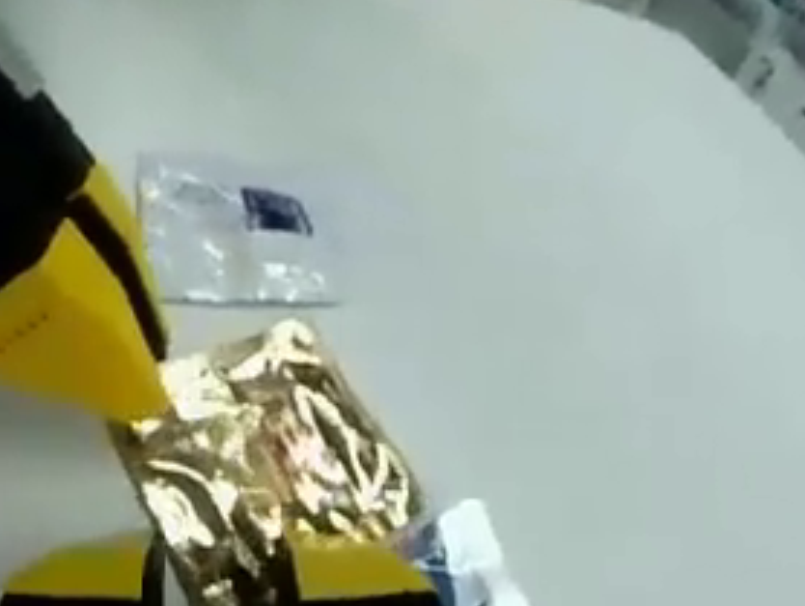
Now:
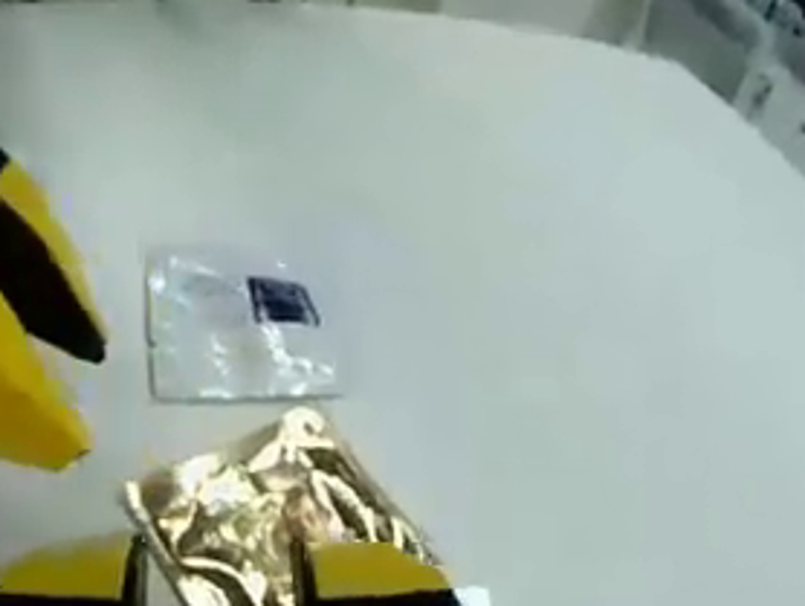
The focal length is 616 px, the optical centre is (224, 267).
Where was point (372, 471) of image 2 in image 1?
[358, 392]
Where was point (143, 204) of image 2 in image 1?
[139, 122]
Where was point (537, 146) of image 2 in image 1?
[534, 95]
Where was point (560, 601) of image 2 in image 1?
[553, 529]
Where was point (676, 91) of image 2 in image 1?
[681, 64]
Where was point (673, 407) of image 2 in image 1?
[667, 350]
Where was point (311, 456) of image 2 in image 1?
[295, 371]
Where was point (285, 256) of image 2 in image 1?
[279, 176]
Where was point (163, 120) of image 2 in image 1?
[161, 47]
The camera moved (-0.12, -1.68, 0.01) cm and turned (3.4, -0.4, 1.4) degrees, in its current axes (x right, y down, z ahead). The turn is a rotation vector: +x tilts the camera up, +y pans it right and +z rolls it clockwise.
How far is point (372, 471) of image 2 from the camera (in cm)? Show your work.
In image 1: (358, 392)
Lens distortion: too large to triangulate
Depth ~ 16.6 cm
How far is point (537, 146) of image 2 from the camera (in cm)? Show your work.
In image 1: (534, 95)
Lens distortion: too large to triangulate
Depth ~ 34.2 cm
